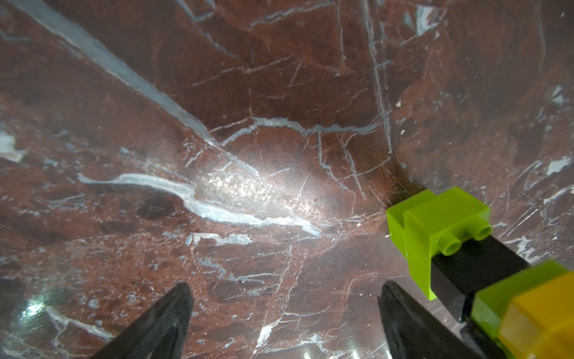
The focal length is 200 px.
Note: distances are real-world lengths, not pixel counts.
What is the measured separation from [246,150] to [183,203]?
4.2 cm

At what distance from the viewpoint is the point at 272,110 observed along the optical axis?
0.092m

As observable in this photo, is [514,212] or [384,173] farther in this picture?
[514,212]

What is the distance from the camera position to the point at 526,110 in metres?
0.123

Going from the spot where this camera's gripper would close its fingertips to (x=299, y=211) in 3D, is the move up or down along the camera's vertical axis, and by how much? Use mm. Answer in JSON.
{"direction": "up", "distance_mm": 33}

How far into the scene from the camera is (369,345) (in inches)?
9.73

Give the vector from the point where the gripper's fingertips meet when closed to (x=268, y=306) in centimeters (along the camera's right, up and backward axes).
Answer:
(-1.5, -4.5, -6.8)

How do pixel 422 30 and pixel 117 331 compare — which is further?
pixel 117 331

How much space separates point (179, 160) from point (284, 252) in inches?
3.33

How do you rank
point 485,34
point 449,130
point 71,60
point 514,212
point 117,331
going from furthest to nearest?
point 514,212, point 117,331, point 449,130, point 485,34, point 71,60

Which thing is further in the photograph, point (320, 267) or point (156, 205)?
point (320, 267)

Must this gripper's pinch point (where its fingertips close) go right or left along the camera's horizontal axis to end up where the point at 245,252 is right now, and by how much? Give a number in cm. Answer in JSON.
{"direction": "left", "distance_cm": 2.6}

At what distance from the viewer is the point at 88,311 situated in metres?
0.126

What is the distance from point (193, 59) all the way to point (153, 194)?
0.061 meters

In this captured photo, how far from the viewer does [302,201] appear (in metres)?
0.120

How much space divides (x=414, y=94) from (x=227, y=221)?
4.63 inches

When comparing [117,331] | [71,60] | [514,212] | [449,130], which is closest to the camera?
[71,60]

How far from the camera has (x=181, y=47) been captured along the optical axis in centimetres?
7.4

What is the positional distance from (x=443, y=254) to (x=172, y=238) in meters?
0.146

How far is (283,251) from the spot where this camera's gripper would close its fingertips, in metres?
0.042

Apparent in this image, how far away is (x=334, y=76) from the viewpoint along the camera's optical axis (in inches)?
3.56

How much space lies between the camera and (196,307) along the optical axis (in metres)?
0.145

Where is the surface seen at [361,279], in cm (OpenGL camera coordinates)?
(6.5, -8.0, -17.4)

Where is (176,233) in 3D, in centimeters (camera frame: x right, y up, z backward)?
(-6.1, -2.8, -11.2)

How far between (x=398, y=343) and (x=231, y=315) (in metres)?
0.122

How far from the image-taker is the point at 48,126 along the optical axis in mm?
77

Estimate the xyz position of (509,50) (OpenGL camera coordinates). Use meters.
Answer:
(0.113, 0.062, -0.102)
